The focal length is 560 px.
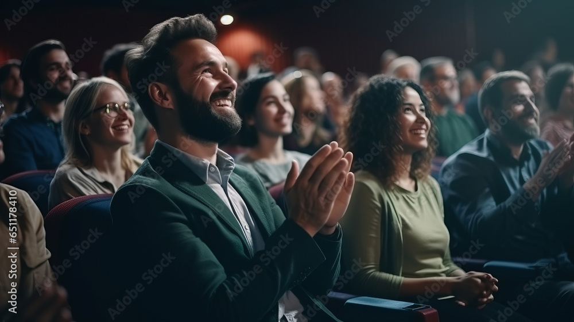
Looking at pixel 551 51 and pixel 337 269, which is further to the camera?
pixel 551 51

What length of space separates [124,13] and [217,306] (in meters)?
5.47

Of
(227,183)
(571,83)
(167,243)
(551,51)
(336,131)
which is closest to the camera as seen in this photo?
(167,243)

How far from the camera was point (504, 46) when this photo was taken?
773cm

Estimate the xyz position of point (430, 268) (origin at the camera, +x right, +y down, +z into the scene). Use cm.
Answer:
(46, 34, 179)

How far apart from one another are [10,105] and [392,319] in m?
2.01

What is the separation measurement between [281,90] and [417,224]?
1.31 meters

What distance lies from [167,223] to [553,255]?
4.96 ft

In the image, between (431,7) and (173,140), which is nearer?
(173,140)

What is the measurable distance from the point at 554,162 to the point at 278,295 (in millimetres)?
1175

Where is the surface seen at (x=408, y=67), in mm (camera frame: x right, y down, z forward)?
(930, -711, 4273)

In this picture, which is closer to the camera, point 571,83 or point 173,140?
point 173,140

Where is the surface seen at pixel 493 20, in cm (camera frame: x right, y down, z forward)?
(285, -194, 774)

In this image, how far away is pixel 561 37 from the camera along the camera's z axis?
726cm

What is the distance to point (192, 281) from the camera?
1.16m

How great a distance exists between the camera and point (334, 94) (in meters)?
5.11

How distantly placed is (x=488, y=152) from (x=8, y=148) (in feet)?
5.97

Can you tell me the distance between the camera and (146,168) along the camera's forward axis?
1.33 metres

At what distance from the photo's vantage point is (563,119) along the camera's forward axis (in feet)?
8.82

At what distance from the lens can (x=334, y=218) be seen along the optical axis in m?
1.31

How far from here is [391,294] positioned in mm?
1665

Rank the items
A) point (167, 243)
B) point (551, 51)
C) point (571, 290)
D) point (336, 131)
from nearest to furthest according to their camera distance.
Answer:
point (167, 243)
point (571, 290)
point (336, 131)
point (551, 51)

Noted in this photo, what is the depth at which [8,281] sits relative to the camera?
4.05 feet
